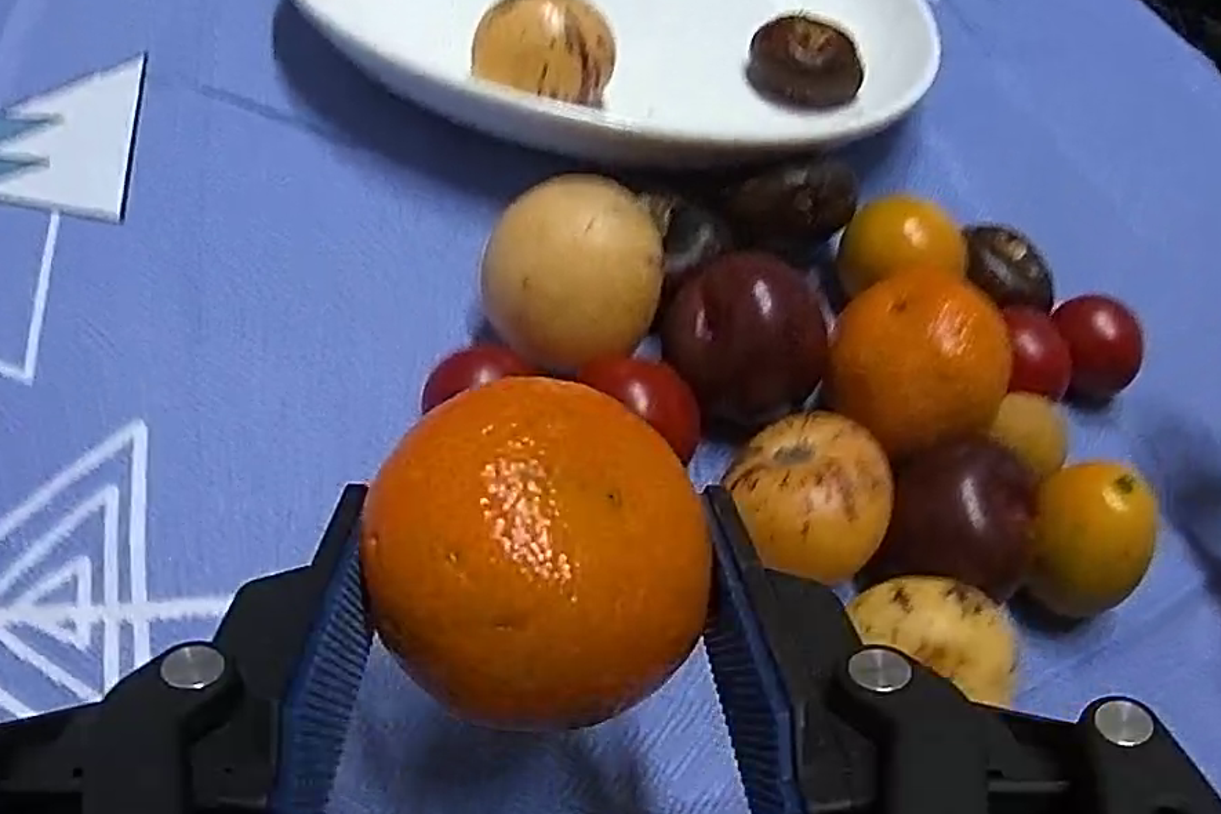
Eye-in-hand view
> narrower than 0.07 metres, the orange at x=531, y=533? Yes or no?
Yes
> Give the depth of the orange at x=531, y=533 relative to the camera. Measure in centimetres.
Around 9.2 centimetres
